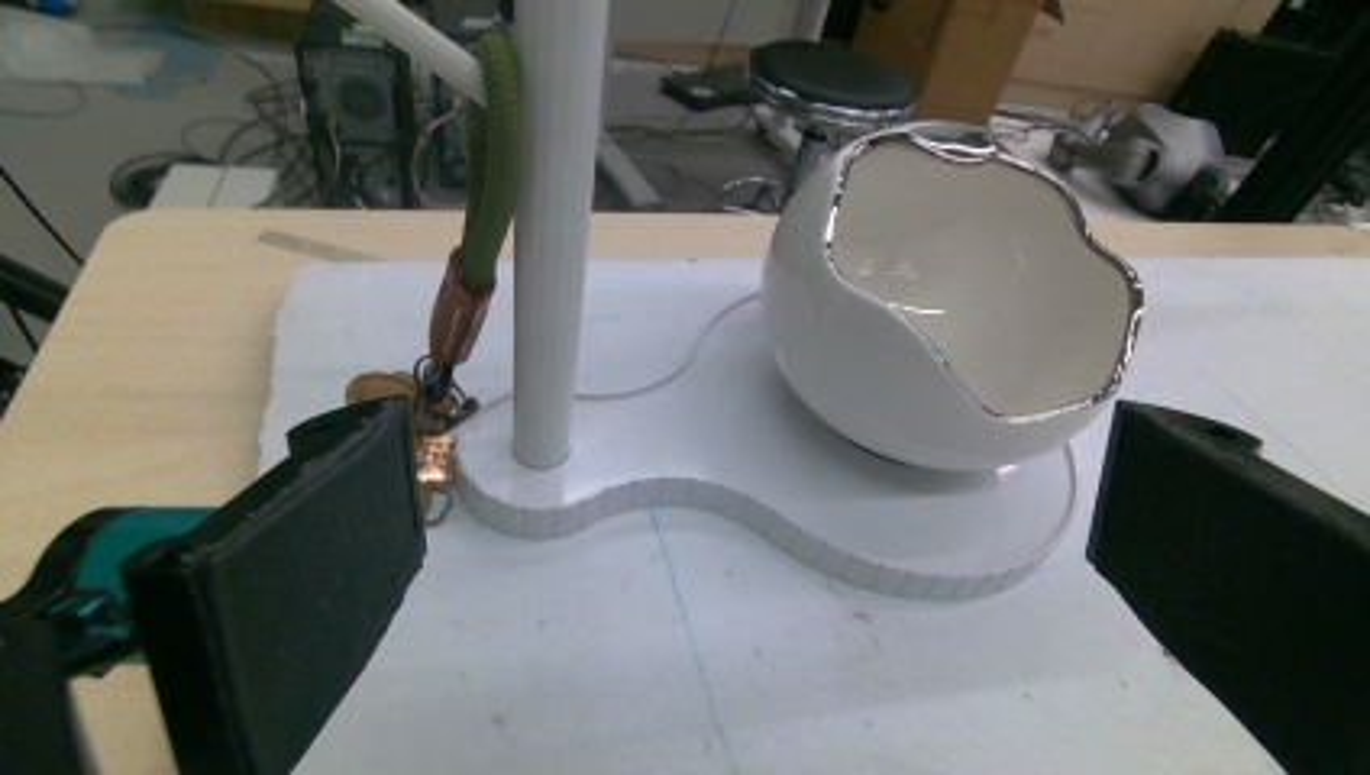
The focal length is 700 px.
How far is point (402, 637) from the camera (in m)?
0.204
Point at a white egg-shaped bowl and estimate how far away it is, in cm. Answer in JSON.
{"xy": [954, 305], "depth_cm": 30.1}
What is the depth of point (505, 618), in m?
0.214
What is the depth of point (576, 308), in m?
0.203
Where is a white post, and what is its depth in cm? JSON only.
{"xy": [573, 69], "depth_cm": 15.5}
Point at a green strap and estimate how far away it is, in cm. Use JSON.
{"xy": [495, 121], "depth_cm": 15.9}
